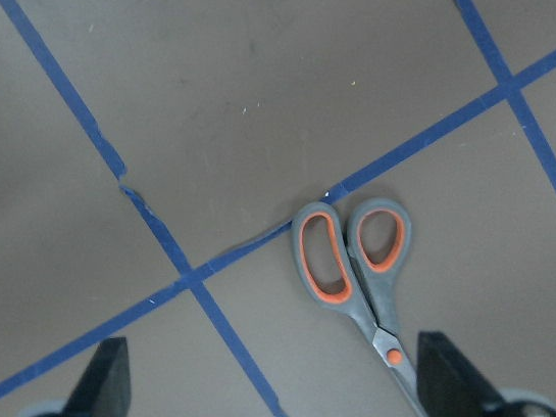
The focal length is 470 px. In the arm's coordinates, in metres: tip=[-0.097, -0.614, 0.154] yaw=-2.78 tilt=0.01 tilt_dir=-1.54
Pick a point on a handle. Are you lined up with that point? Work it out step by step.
Handle: pixel (378, 276)
Going straight down, the gripper lands at: (254, 237)
Offset right in the picture: about 0.081 m
Offset up in the picture: about -0.026 m
Picture right, in the arm's axes = (cos(yaw), sin(yaw)) = (cos(-2.78), sin(-2.78)) = (-0.935, -0.354)
Picture up, in the arm's axes = (-sin(yaw), cos(yaw)) = (0.354, -0.935)
Move = offset right * picture right + offset up * picture up = 0.081 * (-0.935, -0.354) + (-0.026) * (0.354, -0.935) = (-0.085, -0.004) m
Target = tip + move = (-0.097, -0.614) + (-0.085, -0.004) = (-0.182, -0.618) m
Distance to move = sqrt((-0.085)^2 + (-0.004)^2) = 0.085 m
Lined up (within 0.02 m)? 0.085 >= 0.02, so no
